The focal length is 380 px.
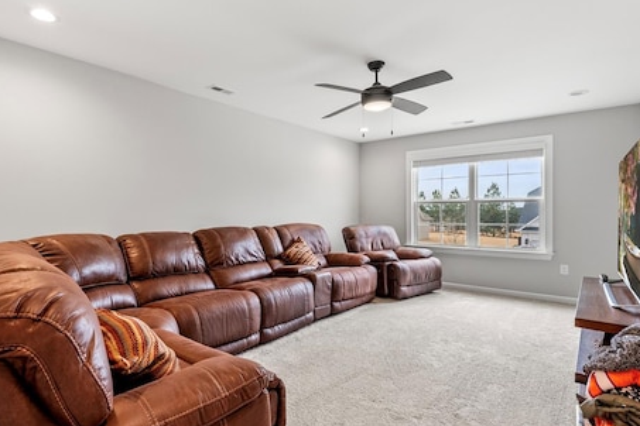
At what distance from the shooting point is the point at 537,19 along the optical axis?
268 cm

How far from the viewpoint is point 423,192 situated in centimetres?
652

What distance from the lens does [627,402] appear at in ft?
4.83

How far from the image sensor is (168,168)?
3.91 m

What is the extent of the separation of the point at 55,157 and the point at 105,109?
2.15ft

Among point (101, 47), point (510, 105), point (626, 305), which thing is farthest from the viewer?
point (510, 105)

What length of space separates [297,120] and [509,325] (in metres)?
3.60

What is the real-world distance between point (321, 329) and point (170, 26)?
9.70 feet

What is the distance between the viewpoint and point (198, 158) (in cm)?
423

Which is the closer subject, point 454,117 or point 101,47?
point 101,47

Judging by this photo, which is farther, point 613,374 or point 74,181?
point 74,181

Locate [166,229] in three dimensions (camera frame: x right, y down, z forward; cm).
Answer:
(-165, 17, 388)

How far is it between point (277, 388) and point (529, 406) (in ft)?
5.50

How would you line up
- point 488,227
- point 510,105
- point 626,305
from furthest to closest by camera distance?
point 488,227 > point 510,105 > point 626,305

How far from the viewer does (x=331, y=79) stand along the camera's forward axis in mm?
3740

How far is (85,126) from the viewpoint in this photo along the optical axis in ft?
10.6

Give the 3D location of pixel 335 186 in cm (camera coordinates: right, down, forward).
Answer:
(23, -45, 647)

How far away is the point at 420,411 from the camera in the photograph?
7.36 feet

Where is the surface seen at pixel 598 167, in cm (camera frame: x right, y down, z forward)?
(340, -57, 498)

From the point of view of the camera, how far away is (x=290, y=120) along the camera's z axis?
5.38 meters

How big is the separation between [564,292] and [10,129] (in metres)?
6.30

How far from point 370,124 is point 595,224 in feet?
10.2

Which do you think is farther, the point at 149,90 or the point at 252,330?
the point at 149,90
